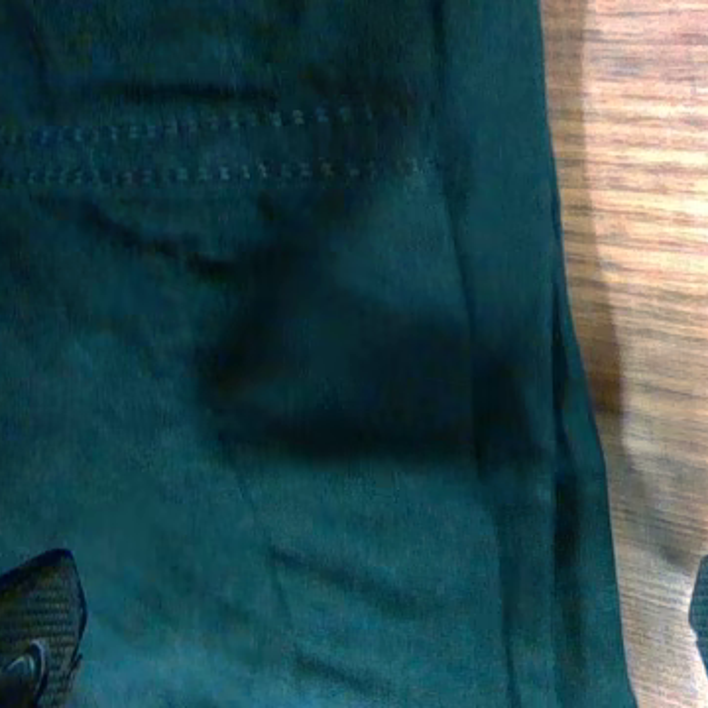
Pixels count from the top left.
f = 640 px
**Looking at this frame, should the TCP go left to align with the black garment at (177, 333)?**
Yes.

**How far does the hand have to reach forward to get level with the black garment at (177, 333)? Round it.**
Approximately 3 cm.

